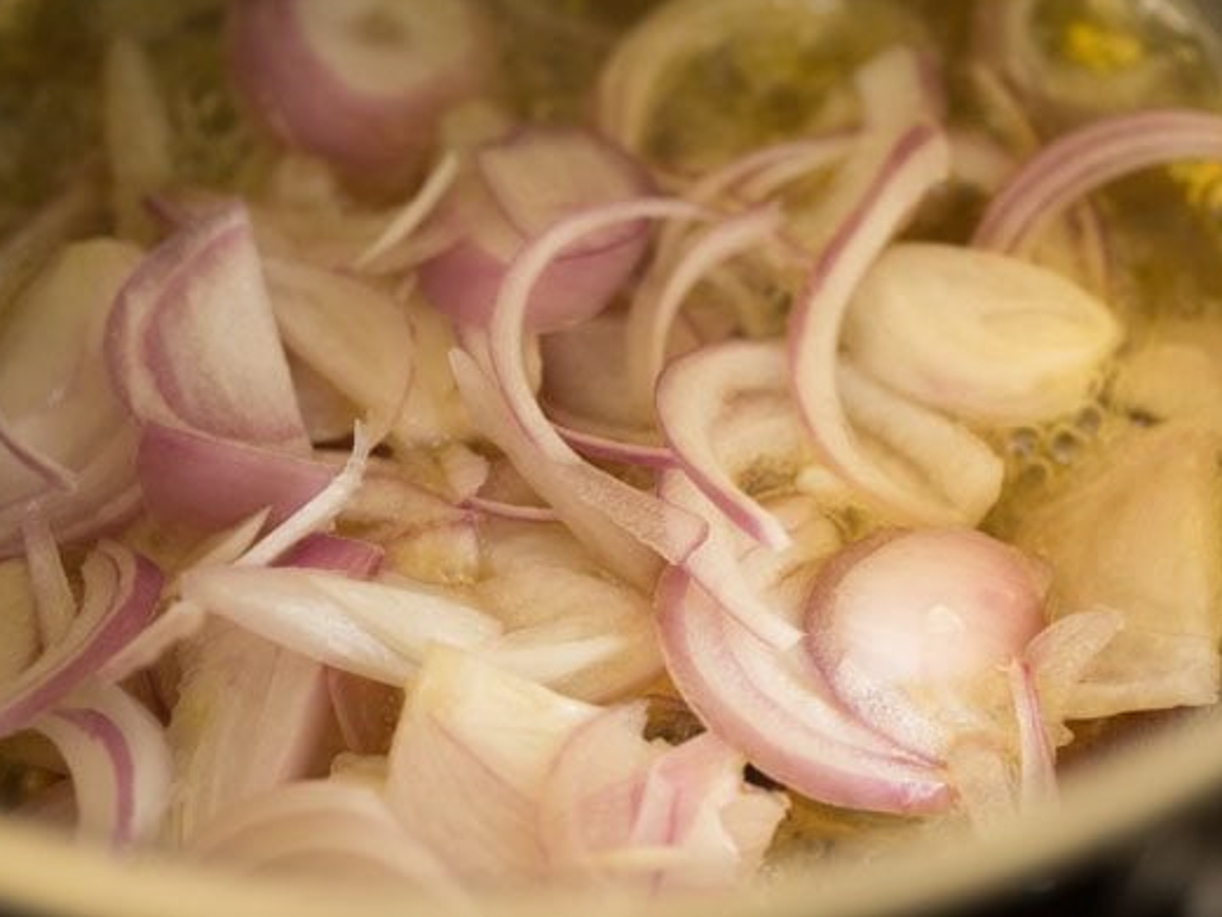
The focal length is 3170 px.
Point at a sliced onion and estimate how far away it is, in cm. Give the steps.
Position in the image: (829, 310)
Opposite edges: (843, 474), (880, 137)
Span in the image = √((880 - 843)² + (474 - 137)²) = 339 px
True span ≈ 3.3 cm
Distance from the camera = focal length × true span / span in the image = 3170 × 3.3 / 339 = 30.9 cm
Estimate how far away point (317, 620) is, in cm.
27.7
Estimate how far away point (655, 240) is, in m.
0.316
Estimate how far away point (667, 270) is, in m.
0.312
